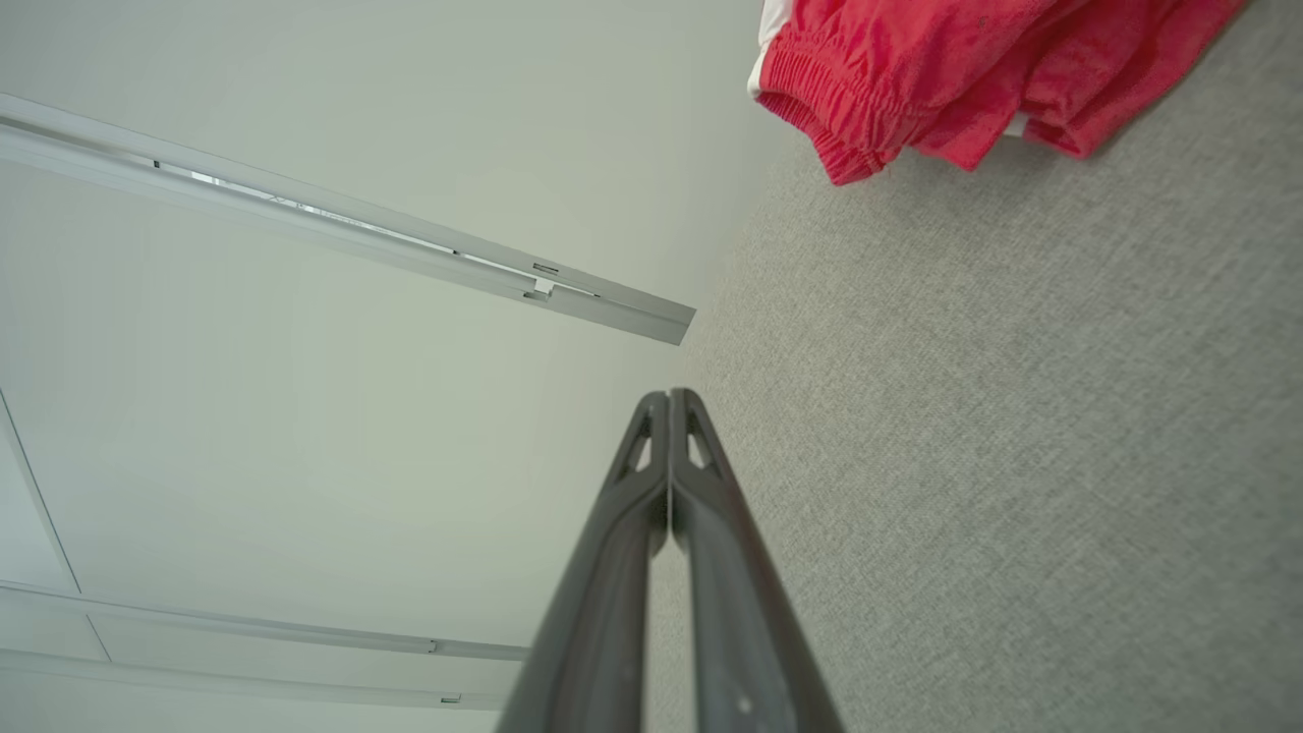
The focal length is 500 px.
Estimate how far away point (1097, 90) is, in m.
0.130
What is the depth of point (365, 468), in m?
0.909
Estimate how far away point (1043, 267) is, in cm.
14.9
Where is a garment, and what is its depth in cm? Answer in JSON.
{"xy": [947, 72], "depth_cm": 13.6}
